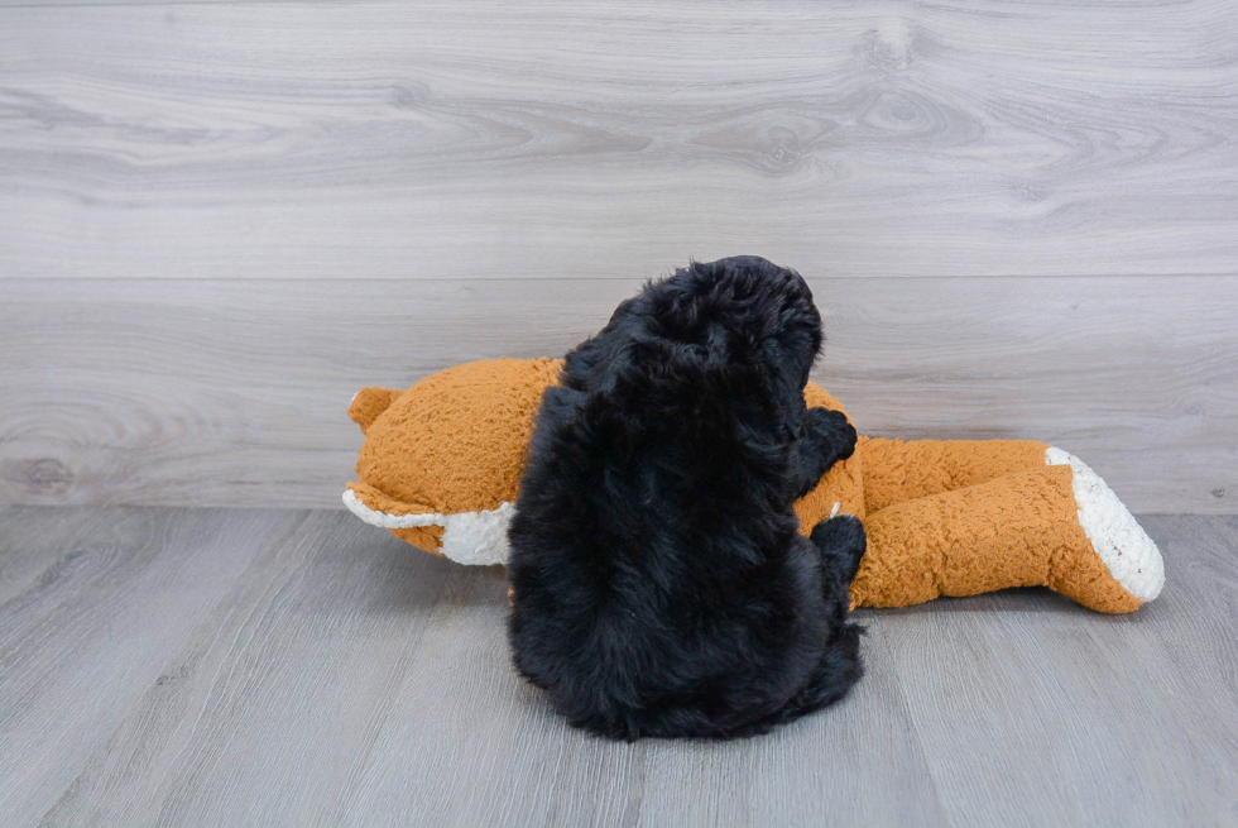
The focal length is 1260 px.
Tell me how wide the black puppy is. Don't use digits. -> Two hundred one millimetres
